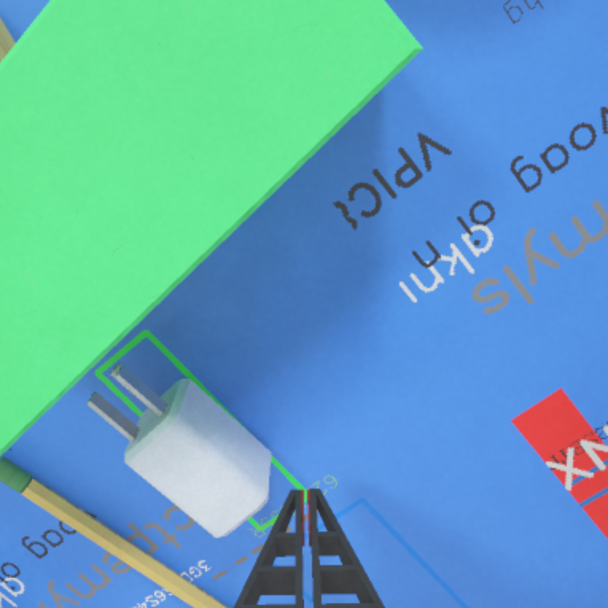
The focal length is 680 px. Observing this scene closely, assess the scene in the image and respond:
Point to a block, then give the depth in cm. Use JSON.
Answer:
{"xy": [107, 161], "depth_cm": 12.7}

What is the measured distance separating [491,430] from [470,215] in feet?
0.238

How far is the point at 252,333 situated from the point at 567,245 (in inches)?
3.81

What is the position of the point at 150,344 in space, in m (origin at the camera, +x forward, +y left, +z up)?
(0.214, 0.049, -0.013)

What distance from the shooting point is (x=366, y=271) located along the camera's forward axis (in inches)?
8.10

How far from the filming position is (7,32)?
7.14 inches

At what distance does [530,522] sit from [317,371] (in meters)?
0.095

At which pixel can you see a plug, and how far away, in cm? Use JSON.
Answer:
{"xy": [191, 452], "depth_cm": 19.3}

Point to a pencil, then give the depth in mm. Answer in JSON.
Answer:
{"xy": [115, 543], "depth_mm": 234}

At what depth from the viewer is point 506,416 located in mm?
223

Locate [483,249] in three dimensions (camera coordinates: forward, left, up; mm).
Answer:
(203, -52, 16)

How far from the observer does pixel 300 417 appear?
0.223m

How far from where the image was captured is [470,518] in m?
0.237

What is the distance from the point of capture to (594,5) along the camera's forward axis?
182 mm

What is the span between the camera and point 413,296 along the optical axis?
0.209 meters

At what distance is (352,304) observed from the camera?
20.9cm
